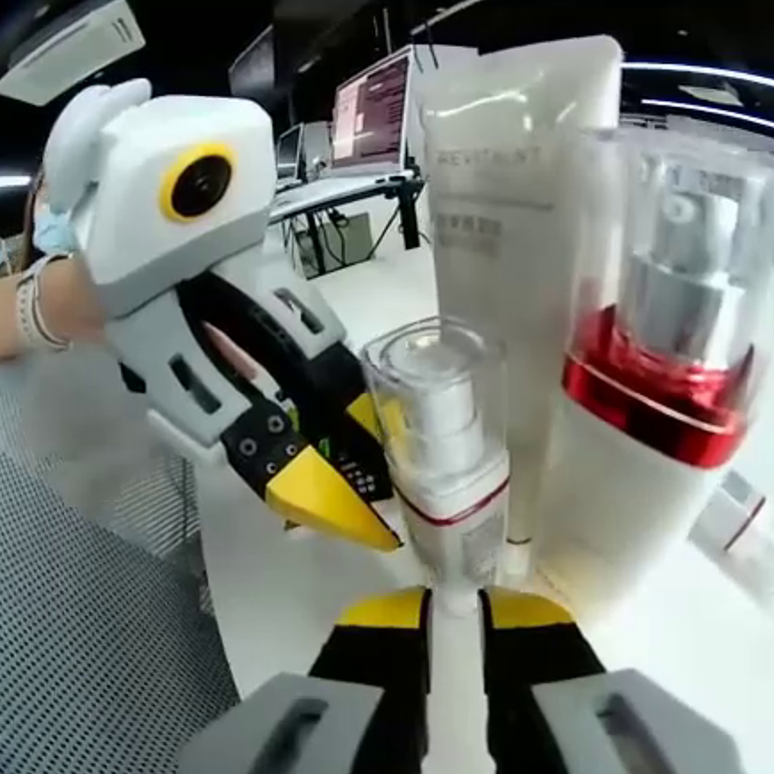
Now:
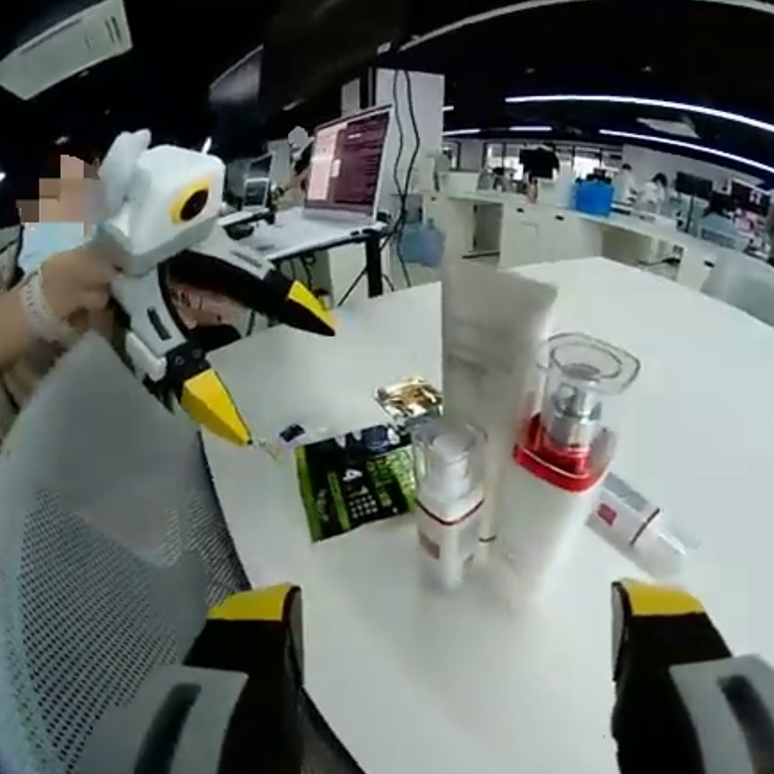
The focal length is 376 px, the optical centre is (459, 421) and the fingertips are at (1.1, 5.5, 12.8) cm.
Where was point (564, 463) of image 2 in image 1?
[673, 393]
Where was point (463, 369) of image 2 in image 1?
[464, 235]
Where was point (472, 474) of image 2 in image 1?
[483, 421]
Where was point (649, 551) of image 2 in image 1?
[749, 557]
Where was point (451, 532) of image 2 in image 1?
[449, 537]
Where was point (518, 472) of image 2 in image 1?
[577, 416]
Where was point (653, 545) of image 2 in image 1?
[756, 549]
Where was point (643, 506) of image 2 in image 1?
[747, 495]
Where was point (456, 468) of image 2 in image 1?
[448, 404]
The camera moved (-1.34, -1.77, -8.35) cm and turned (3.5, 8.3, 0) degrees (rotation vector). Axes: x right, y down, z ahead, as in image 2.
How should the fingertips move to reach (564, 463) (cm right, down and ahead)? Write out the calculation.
In image 1: (673, 393)
Lens distortion: too large to triangulate
Estimated depth ≈ 14.2 cm
Right of the camera = (x - centre x) · depth / focal length = (564 - 459) · 14.2 / 376 = 4.0 cm
Down from the camera = (y - centre y) · depth / focal length = (463 - 421) · 14.2 / 376 = 1.6 cm
From the fingertips = (right, down, depth) - fingertips = (4.0, 1.6, 14.2) - (1.1, 5.5, 12.8) = (2.9, -3.9, 1.4) cm
Between the fingers? no
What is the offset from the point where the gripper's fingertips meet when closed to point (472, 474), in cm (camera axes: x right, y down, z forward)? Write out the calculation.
In image 1: (483, 421)
Lens distortion: small
With the camera's turn undone = (483, 421) rotated by (-3.5, -8.3, 0) degrees = (428, 444)
Parallax in x = 428 - 472 = -44 px
Pixels from centre = 428 - 459 = -31 px
Depth = (focal length · move right - pixels from centre · move ahead) / parallax = (376 · (-1.34) - (-31) · (-8.35)) / (-44) = (-503.84 - 258.85) / (-44) = -762.69 / (-44) = 17.3 cm
Right of the camera = (x - centre x) · depth / focal length = (472 - 459) · 17.3 / 376 = 0.6 cm
Down from the camera = (y - centre y) · depth / focal length = (474 - 421) · 17.3 / 376 = 2.4 cm
From the fingertips = (right, down, depth) - fingertips = (0.6, 2.4, 17.3) - (1.1, 5.5, 12.8) = (-0.5, -3.1, 4.5) cm
Between the fingers? no
